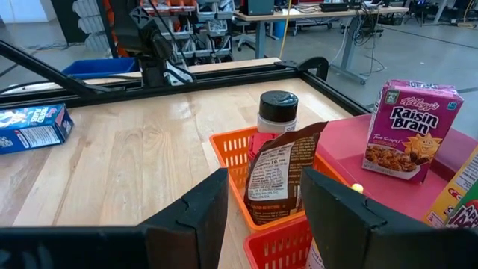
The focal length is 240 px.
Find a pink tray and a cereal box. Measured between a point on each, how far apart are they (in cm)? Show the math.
Pink tray: at (351, 153), depth ≈ 36.5 cm
Cereal box: at (410, 130), depth ≈ 28.6 cm
Difference across the image ≈ 4.8 cm
Depth difference = 36.5 - 28.6 = 7.9 cm
Total distance = √(difference across the image² + depth difference²) = √(4.8² + 7.9²) = 9.2 cm
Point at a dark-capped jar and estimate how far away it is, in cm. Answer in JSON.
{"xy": [277, 112], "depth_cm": 26.7}
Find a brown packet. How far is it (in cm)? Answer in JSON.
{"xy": [274, 175], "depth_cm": 22.8}
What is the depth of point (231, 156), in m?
0.336
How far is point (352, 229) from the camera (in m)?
0.066
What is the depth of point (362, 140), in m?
0.360
